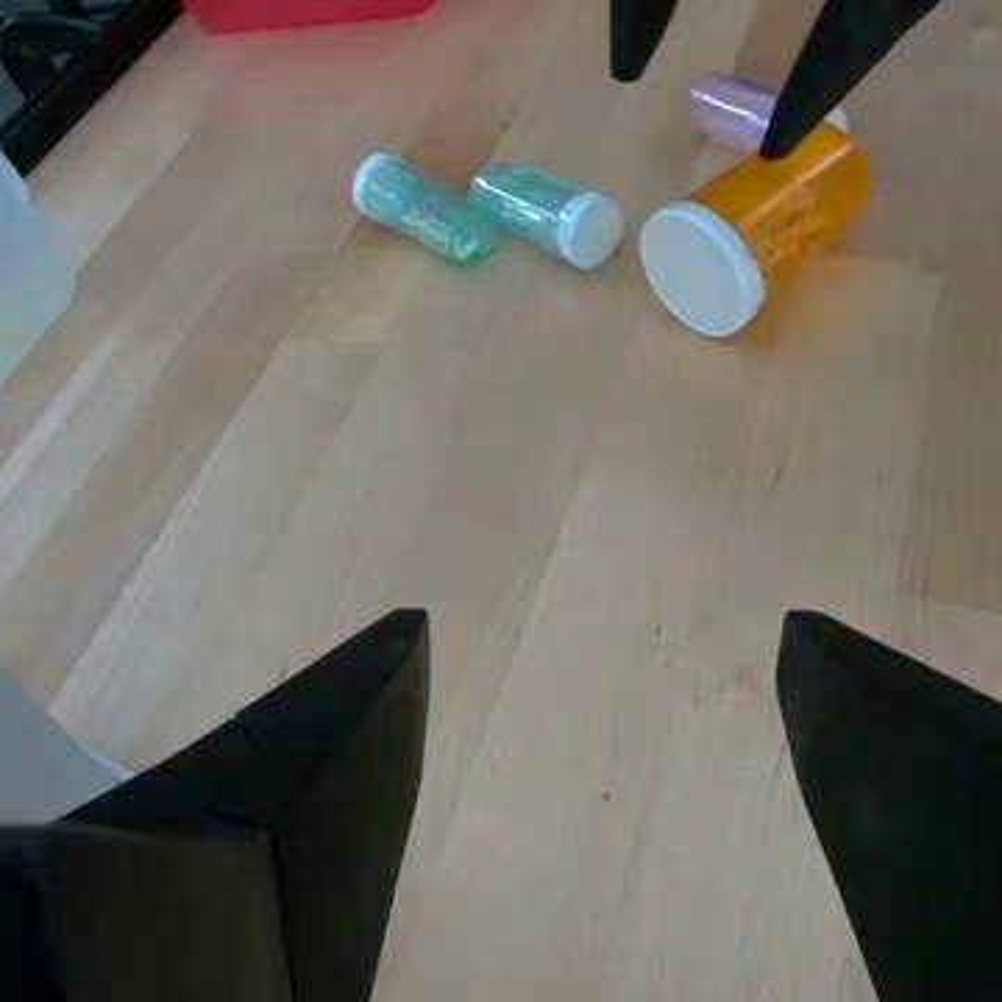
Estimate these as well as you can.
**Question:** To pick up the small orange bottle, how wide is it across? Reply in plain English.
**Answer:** Probably around 3.7 centimeters.

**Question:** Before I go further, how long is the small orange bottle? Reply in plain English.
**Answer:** Around 7.9 centimeters long.

